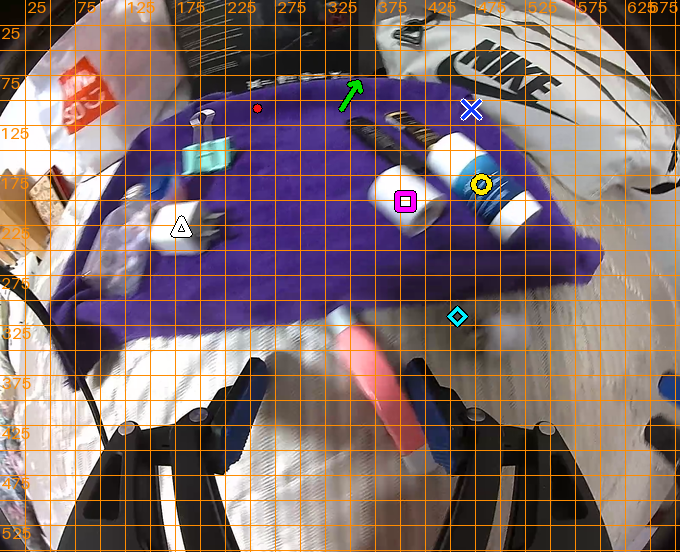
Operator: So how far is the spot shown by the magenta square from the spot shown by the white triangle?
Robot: about 4.8 inches
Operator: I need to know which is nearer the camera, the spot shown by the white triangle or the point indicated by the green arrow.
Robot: the spot shown by the white triangle
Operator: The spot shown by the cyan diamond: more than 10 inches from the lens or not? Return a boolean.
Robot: false
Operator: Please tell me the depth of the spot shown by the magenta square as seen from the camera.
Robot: about 5.0 inches
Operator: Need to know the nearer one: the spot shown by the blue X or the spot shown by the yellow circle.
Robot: the spot shown by the yellow circle
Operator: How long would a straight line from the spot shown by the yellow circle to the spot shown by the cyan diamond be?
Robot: about 3.1 inches
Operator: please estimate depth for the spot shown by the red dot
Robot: about 7.9 inches
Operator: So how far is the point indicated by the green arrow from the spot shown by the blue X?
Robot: about 4.1 inches
